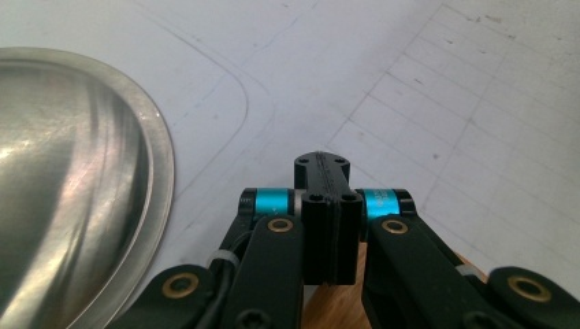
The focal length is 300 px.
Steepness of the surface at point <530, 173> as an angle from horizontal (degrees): 0
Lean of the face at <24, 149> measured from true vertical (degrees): 84
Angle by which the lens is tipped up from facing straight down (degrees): 28
